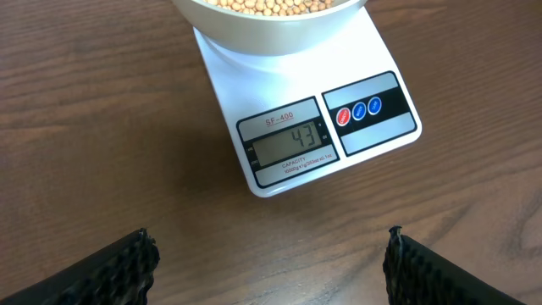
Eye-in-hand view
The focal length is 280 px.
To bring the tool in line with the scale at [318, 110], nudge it right.
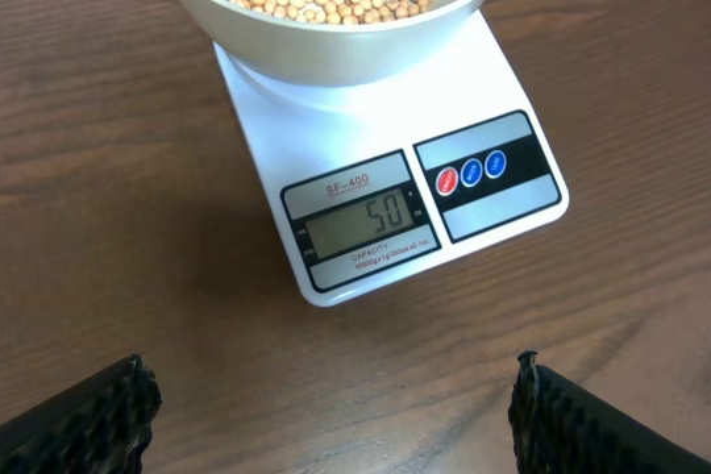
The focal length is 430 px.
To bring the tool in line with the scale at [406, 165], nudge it right.
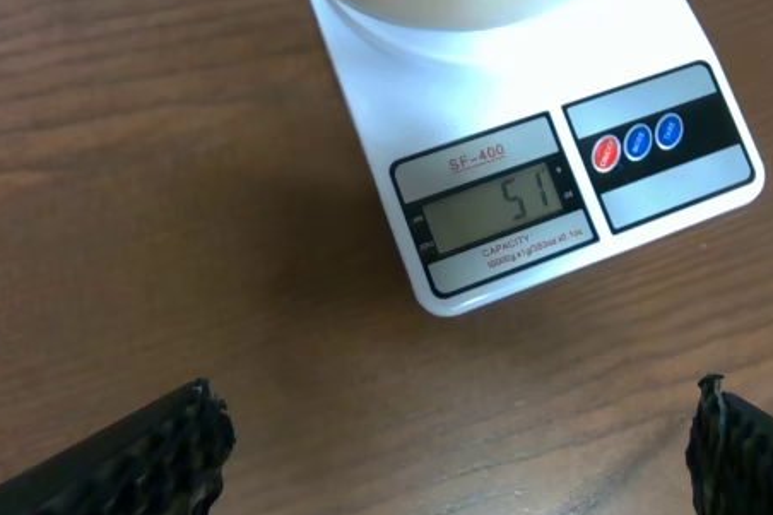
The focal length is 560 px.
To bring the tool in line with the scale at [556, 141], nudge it right.
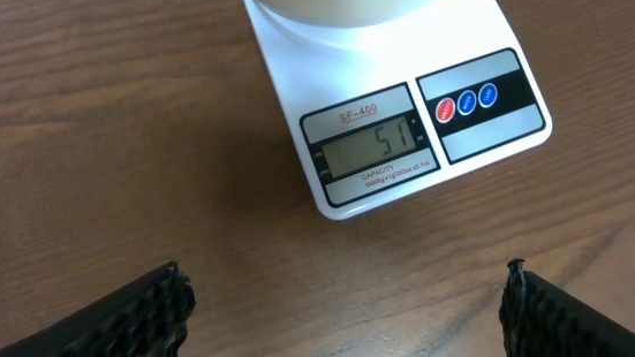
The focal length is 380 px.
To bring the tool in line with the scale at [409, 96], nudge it right.
